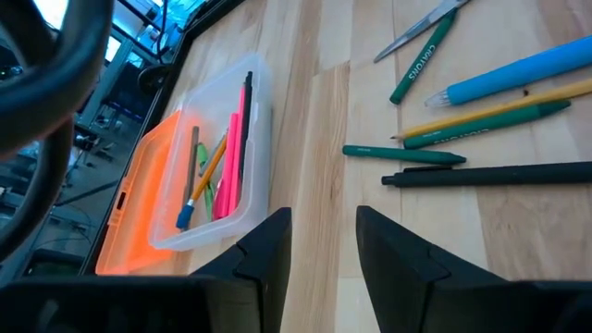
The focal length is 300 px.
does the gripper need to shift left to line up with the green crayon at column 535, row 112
no
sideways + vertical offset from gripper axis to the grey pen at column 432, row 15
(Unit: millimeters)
The alignment correction needed for the grey pen at column 432, row 15 in the tool frame is 99 millimeters right and 91 millimeters up.
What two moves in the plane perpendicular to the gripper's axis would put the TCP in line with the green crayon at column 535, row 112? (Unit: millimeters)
The gripper should go 118 millimeters right and 30 millimeters up.
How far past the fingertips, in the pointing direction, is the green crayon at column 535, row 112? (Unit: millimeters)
Around 66 millimeters to go.
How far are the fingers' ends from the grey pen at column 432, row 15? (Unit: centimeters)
22.2 centimeters, roughly.
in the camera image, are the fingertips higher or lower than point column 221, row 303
The fingertips are higher in the camera image.
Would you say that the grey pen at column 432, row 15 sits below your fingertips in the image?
No.
